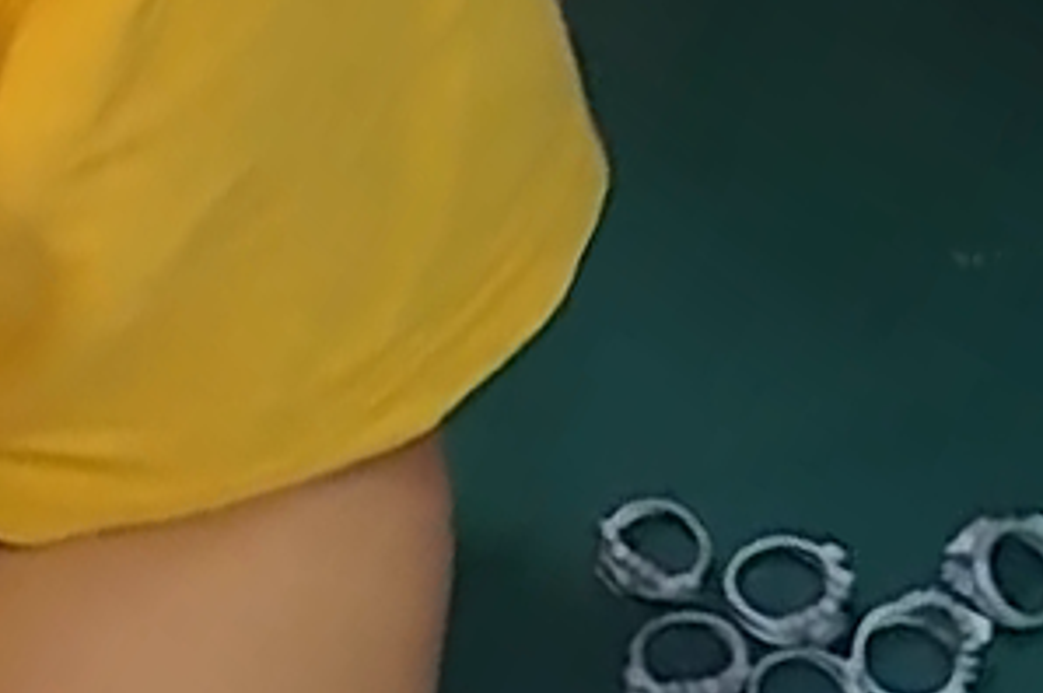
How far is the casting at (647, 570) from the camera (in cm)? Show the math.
Opposite edges: (597, 549), (712, 549)
Actual size ≈ 2.2 cm
Size in the image = 712 - 597 = 115 px
Focal length ≈ 1980 px
Distance from the camera = focal length · actual size / size in the image = 1980 · 2.2 / 115 = 37.9 cm
